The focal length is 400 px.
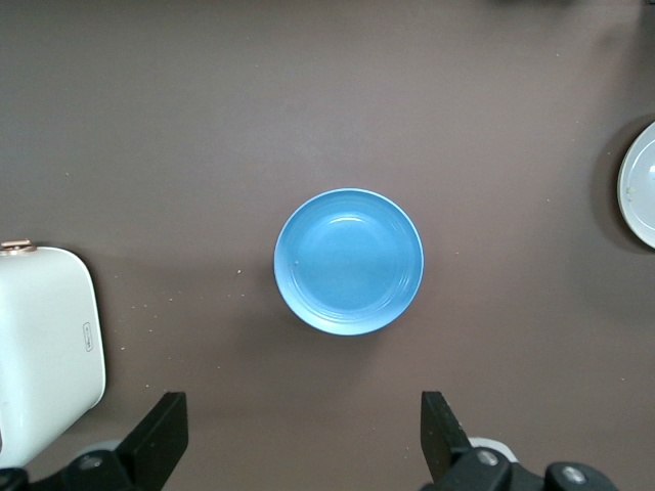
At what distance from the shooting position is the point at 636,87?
0.536 m

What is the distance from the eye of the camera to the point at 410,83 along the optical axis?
0.523m

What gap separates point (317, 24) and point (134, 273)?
0.413 m

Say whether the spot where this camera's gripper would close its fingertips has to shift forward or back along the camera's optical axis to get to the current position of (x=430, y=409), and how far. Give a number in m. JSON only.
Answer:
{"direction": "back", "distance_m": 0.028}

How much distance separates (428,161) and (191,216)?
32.9 centimetres

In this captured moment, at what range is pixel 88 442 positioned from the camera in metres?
0.571

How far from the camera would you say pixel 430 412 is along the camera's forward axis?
13.6 cm

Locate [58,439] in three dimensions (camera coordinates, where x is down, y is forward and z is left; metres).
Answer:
(0.275, 0.569, 0.394)

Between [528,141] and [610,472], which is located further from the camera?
[610,472]

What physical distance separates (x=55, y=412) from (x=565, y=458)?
2.316 ft

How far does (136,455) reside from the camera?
0.113 metres

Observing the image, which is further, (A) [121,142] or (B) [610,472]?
(B) [610,472]

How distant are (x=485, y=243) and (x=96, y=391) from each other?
0.567 m

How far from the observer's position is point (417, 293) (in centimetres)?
56.2

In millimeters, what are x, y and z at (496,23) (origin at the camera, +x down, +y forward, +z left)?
(-299, 518, -218)

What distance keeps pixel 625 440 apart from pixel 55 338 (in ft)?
2.650

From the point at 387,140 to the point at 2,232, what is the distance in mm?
531

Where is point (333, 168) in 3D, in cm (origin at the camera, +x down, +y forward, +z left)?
(-10.9, 53.4, -0.3)

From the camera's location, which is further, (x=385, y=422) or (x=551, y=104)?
(x=385, y=422)

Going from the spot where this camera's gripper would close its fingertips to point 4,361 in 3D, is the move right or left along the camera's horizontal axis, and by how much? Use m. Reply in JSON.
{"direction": "left", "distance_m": 0.310}

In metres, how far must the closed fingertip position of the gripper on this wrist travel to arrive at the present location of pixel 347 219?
0.387

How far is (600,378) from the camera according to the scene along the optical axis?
1.943ft

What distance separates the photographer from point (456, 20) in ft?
1.691

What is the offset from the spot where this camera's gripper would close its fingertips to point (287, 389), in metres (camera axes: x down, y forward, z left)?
(0.140, 0.410, 0.053)

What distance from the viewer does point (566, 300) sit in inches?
22.57
